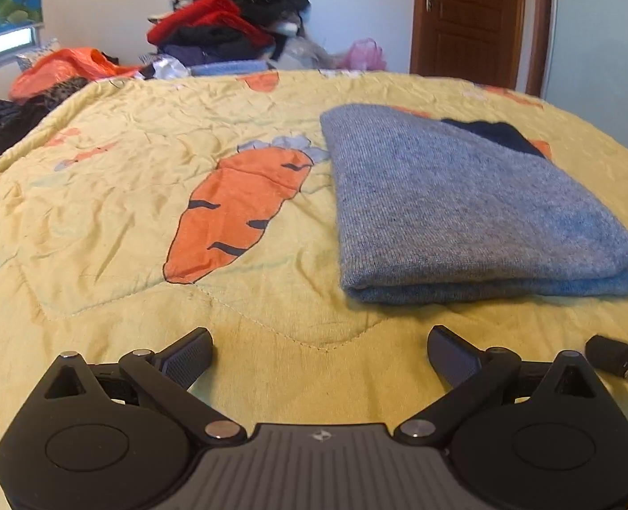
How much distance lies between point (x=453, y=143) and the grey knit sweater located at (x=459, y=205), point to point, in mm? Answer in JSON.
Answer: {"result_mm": 69}
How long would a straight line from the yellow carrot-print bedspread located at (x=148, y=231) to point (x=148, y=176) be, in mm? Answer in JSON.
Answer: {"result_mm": 101}
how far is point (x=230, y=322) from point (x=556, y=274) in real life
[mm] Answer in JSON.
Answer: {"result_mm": 180}
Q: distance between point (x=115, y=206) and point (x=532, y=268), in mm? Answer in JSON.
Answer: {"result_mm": 311}
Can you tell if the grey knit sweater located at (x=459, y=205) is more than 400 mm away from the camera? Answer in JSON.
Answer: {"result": false}
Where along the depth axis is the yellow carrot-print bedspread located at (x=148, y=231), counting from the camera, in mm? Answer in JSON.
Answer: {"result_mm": 224}
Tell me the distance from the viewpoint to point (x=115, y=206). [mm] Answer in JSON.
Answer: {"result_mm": 255}
